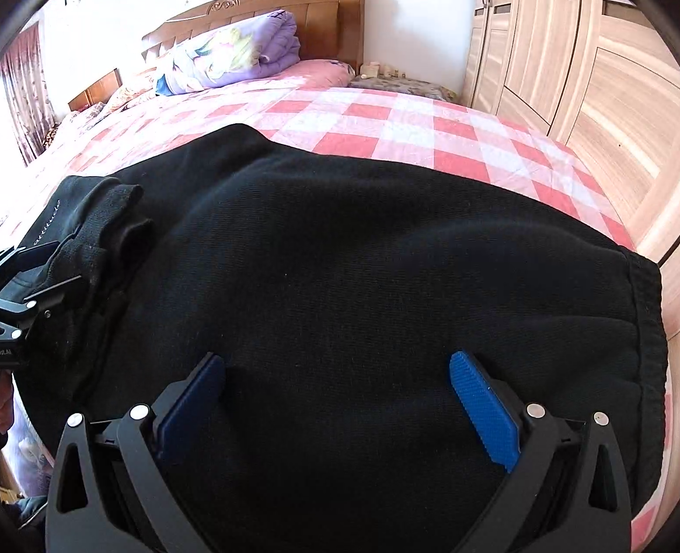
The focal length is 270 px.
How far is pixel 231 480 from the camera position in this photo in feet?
0.260

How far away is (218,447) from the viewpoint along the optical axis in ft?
0.284

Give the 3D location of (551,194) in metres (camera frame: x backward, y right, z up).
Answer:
(-0.212, 0.226, 0.088)

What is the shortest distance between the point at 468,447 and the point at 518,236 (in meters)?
0.115

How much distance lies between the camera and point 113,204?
0.443ft

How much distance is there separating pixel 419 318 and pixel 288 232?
0.078 meters

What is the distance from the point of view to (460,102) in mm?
1202

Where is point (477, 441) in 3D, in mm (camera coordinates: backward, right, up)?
(-83, 55, -66)

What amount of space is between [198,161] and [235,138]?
36 millimetres

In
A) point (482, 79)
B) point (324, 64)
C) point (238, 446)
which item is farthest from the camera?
point (324, 64)

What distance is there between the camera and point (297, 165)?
16.6 centimetres

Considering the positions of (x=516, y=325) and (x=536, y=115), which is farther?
(x=536, y=115)

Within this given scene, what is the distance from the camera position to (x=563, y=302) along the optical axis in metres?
0.109

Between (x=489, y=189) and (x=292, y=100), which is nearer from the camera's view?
(x=489, y=189)

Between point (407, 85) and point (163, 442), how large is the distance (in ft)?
5.105

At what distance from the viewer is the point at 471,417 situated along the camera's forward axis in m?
0.081

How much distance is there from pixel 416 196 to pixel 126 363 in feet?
0.628

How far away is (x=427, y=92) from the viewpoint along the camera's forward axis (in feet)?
3.579

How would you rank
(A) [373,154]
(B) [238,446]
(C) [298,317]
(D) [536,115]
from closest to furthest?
(B) [238,446], (C) [298,317], (A) [373,154], (D) [536,115]

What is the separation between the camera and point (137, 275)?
0.133m

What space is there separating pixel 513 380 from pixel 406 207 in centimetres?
10.7

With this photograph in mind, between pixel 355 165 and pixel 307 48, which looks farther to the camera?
pixel 307 48

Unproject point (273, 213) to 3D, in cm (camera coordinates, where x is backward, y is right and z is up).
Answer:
(-14.2, -3.6, 3.5)
